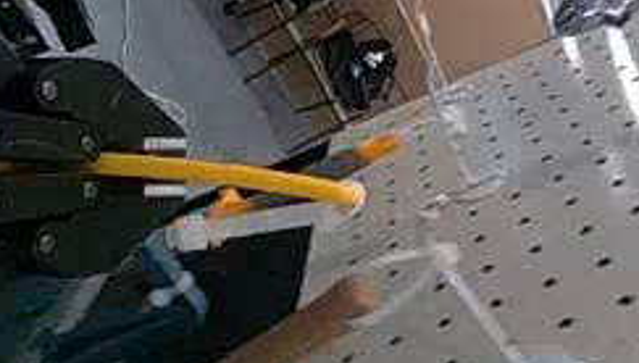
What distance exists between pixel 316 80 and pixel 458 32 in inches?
36.45

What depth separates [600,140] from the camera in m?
0.354

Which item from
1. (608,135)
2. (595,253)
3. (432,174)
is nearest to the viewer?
(595,253)

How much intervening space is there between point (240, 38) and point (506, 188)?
10.477 feet

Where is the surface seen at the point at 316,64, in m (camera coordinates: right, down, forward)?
(-0.005, -0.668, 3.280)

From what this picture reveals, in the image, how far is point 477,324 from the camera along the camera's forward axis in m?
0.283

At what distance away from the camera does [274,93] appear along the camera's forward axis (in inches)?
140.94

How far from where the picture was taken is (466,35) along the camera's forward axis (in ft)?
11.182

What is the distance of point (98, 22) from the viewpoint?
217.4cm

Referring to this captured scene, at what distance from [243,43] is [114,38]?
49.09 inches

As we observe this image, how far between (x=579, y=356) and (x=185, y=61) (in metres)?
2.605

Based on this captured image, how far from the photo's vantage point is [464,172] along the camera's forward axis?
41.5 cm

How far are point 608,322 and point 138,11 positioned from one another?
8.190 ft

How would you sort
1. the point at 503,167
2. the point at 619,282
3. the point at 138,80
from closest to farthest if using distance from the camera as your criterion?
1. the point at 619,282
2. the point at 503,167
3. the point at 138,80

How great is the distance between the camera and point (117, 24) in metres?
2.277

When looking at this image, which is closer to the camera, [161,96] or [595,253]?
[595,253]

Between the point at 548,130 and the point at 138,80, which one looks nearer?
the point at 548,130

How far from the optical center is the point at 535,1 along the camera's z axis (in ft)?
10.716

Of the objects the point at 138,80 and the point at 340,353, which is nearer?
the point at 340,353

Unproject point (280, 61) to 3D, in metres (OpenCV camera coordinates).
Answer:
(-0.224, -0.724, 3.507)

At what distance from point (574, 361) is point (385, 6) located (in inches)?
132.74

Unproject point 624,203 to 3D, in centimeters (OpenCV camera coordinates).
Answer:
(16.8, 1.3, 29.3)

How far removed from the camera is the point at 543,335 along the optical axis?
254mm
